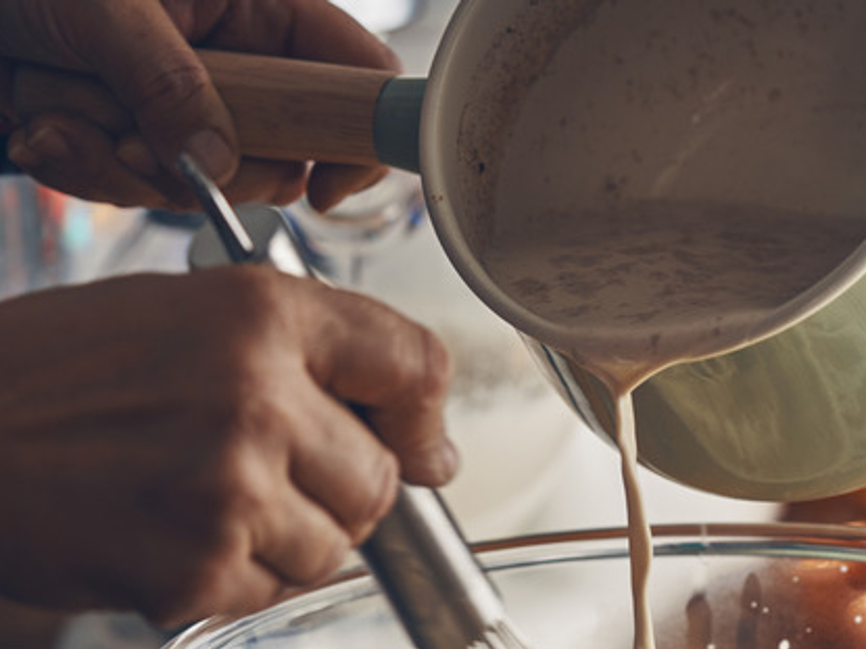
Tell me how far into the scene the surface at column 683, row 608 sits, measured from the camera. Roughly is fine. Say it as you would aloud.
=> Seventy-three centimetres.
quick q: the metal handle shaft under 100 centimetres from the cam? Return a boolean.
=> True
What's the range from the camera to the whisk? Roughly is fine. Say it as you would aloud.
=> Sixty-six centimetres.
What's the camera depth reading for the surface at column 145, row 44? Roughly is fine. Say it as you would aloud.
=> Sixty-nine centimetres.
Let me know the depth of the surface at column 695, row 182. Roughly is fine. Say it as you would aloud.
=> Sixty-five centimetres.
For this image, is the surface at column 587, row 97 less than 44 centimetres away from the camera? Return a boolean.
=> False
